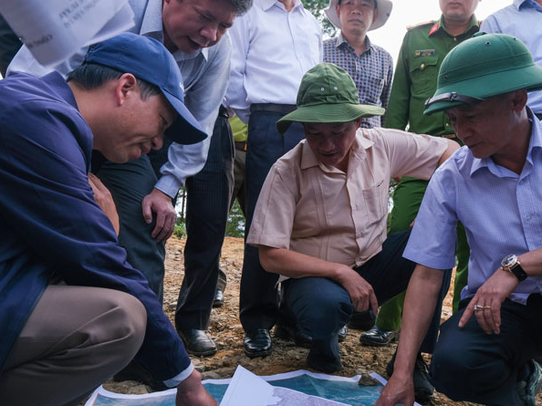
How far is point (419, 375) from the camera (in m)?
2.223
